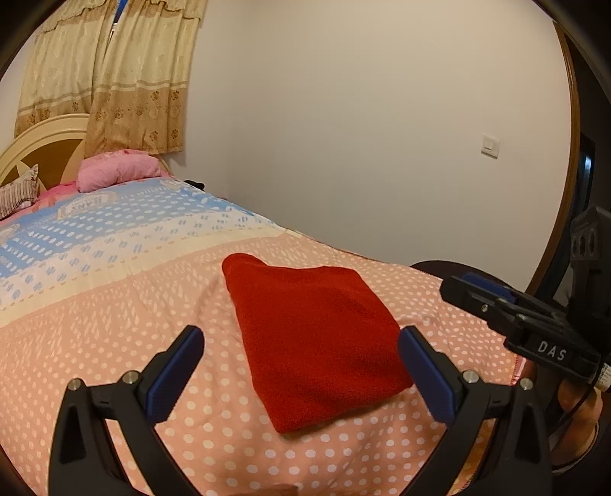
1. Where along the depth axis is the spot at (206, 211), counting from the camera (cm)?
~73 centimeters
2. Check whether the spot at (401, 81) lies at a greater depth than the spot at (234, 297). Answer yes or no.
yes
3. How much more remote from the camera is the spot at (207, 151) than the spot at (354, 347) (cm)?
~156 centimeters
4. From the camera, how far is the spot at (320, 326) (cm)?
~27 centimeters
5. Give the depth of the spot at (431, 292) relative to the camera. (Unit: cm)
~43 centimeters
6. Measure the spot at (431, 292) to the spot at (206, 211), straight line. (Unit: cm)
~69 centimeters
